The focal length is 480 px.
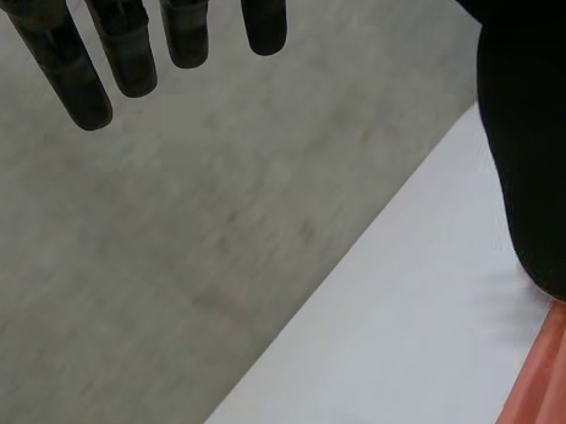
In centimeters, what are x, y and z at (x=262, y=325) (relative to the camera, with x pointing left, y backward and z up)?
(3.0, -68.2, -16.3)

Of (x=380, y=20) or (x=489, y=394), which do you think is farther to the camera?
(x=380, y=20)

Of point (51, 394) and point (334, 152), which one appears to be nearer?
point (51, 394)

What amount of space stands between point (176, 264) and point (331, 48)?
458 mm

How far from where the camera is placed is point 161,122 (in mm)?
677

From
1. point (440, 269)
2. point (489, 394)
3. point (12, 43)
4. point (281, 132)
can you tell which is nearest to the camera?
point (489, 394)

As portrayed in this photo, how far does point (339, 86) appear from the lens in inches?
32.46

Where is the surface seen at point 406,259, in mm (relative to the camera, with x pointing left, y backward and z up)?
(-147, -571, -57)

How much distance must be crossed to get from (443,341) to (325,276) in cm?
35.9

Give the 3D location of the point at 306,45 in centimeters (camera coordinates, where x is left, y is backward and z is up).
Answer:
(-3.8, -81.1, 27.6)

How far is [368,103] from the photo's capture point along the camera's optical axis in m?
0.846

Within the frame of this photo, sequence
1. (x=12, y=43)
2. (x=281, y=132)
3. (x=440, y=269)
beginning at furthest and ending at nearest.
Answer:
1. (x=281, y=132)
2. (x=12, y=43)
3. (x=440, y=269)

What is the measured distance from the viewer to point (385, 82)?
0.872 m

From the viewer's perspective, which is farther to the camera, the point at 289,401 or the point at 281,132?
the point at 281,132

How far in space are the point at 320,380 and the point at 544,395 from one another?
245 millimetres

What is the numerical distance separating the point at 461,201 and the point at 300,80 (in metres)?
0.341

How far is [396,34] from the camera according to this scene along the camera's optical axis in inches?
35.66

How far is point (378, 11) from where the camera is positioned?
897 mm

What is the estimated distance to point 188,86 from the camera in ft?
2.315

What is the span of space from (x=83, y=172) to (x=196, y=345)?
27.0 cm

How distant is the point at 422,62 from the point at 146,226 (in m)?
0.609

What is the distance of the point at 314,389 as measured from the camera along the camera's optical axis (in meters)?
0.475

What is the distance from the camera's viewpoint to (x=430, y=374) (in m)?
0.364
